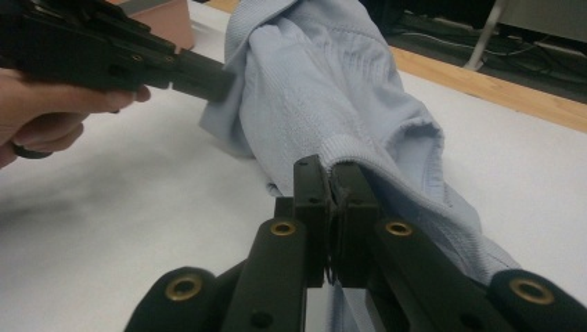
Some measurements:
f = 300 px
> From this vantage point, how far off is the cloth located at (326, 83)?
a. 17 cm b. 9 cm c. 5 cm d. 3 cm
a
> For this image, is the spot at pixel (270, 228) less than 4 cm away from the camera?
a. Yes b. No
b
> Find the depth of the spot at pixel (229, 201).
a. 43 cm b. 123 cm c. 25 cm d. 73 cm
c
> What's the as-the-crow-flies distance from the cloth located at (326, 83) to the spot at pixel (331, 242)?
a. 11 cm b. 16 cm c. 7 cm d. 24 cm
a
> The spot at pixel (213, 75) further away than the spot at pixel (287, 248)?
a. No b. Yes
b
> Find the depth of the spot at pixel (533, 166).
a. 19 cm b. 27 cm
b
> Determine whether the spot at pixel (416, 245) is positioned at a distance of less than 3.3 cm from the camera.
a. Yes b. No
b
